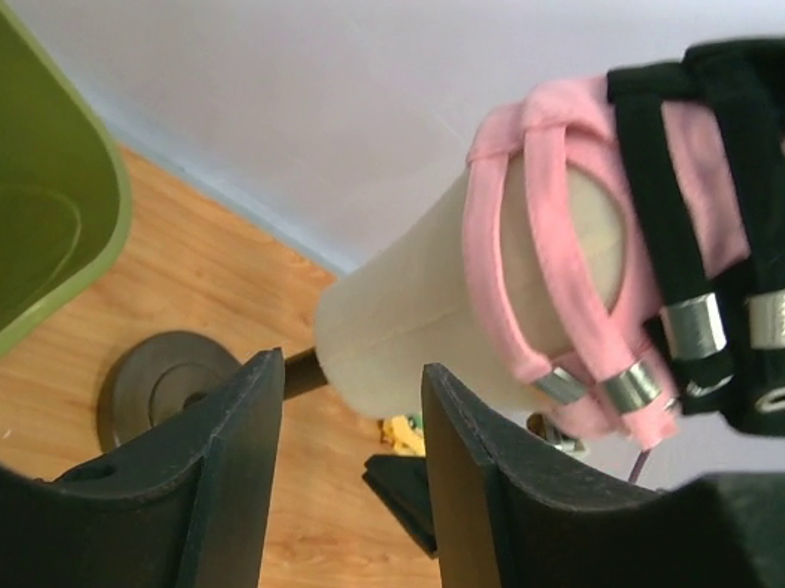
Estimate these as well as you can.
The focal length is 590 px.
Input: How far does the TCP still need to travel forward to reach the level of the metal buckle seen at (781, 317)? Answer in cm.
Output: 4.1 cm
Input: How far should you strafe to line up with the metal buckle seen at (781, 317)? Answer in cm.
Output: 14.2 cm to the right
